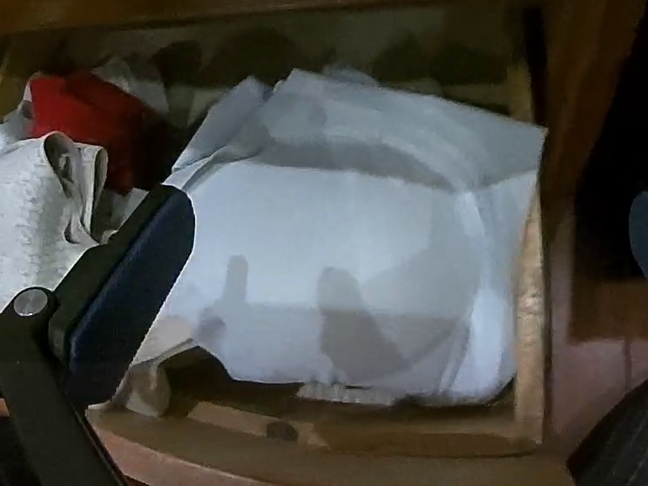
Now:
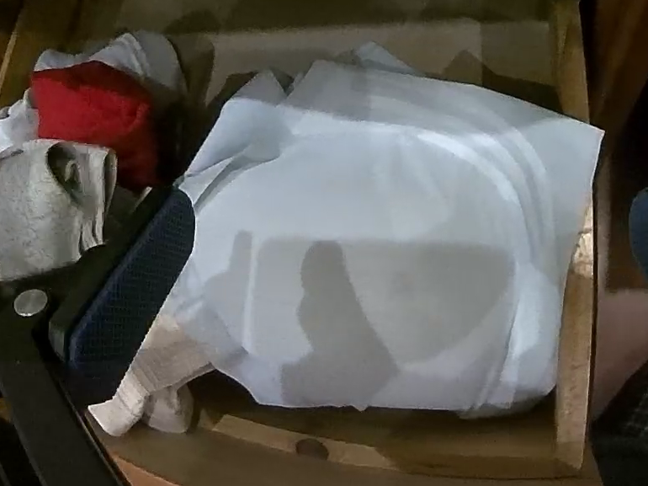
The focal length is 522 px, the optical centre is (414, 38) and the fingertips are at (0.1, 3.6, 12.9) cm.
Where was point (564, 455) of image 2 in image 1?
[523, 430]
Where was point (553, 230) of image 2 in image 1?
[505, 223]
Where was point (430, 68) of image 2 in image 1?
[394, 82]
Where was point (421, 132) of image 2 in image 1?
[385, 136]
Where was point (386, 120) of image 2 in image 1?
[355, 125]
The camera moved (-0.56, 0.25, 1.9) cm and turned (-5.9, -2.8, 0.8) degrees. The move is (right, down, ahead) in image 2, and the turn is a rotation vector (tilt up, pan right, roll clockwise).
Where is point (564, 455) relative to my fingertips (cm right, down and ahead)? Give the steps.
Same point in image 1: (523, 430)
Lens distortion: too large to triangulate
Depth by eye ≈ 14.2 cm
Right of the camera ≈ 5.6 cm
Down from the camera ≈ 15.6 cm
From the fingertips = (right, down, depth) − fingertips = (5.6, 15.6, 14.2) − (0.1, 3.6, 12.9) = (5.5, 12.0, 1.3) cm
If I closed now, would that point be between the fingertips? no
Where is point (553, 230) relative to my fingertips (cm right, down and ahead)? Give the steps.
Same point in image 1: (505, 223)
Lens distortion: too large to triangulate
Depth by eye ≈ 18.0 cm
Right of the camera ≈ 5.2 cm
Down from the camera ≈ 7.2 cm
From the fingertips = (right, down, depth) − fingertips = (5.2, 7.2, 18.0) − (0.1, 3.6, 12.9) = (5.1, 3.6, 5.1) cm
If I closed now, would that point be between the fingertips? no
